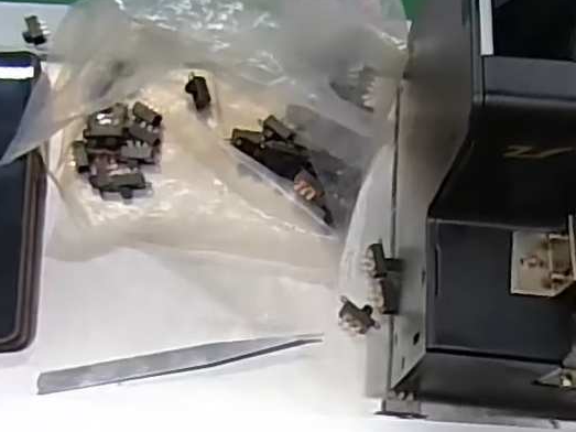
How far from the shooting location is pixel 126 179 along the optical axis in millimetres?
351

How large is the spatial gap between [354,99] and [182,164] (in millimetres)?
100

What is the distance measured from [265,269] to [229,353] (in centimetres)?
4.8

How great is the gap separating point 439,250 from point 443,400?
0.086m

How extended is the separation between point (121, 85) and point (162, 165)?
0.051 metres

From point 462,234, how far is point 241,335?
0.400ft

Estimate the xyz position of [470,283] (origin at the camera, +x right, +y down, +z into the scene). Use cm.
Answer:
(6.7, 2.5, 25.2)

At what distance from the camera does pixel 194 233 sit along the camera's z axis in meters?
0.344

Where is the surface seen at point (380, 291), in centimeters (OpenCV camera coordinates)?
(4.4, 3.7, 32.9)

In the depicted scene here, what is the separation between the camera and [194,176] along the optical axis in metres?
0.364

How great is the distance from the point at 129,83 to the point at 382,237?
16.2 centimetres

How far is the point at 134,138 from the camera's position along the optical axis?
0.358 m

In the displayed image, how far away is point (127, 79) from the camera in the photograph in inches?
14.64

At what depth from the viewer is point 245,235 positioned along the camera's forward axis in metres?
0.344

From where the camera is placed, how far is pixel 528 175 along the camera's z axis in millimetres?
263

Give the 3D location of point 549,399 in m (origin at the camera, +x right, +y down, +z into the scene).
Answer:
(0.113, 0.080, 0.298)

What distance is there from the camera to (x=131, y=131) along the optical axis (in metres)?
0.358

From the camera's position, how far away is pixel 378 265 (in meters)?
0.333
